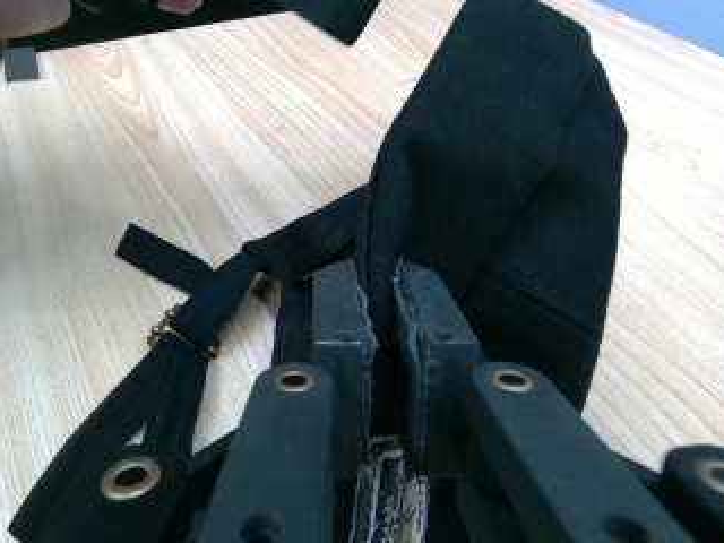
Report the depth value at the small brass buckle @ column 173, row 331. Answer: About 19.1 centimetres.
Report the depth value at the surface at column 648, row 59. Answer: About 42.8 centimetres.
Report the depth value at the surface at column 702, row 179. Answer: About 31.1 centimetres.
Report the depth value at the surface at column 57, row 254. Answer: About 21.6 centimetres.
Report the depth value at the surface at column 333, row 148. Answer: About 29.3 centimetres.
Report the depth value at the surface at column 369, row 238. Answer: About 10.3 centimetres.
